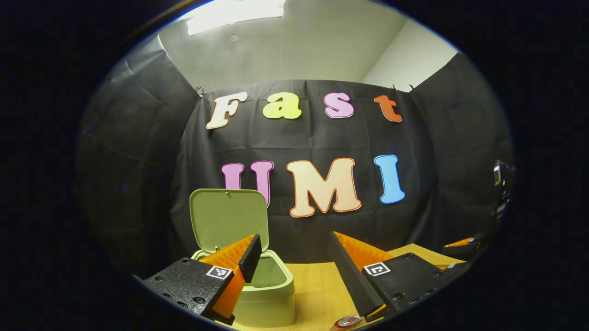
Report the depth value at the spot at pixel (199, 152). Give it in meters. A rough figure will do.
about 0.75 m
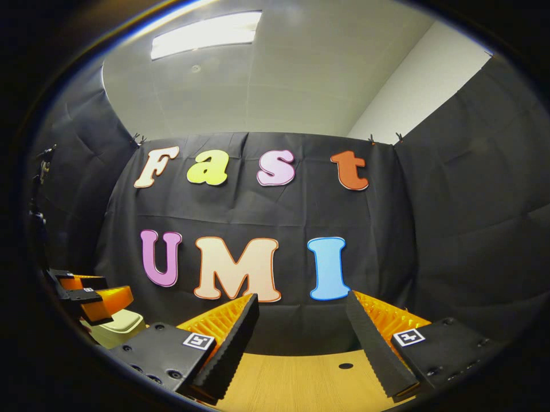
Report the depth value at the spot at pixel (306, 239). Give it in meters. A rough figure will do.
about 0.72 m
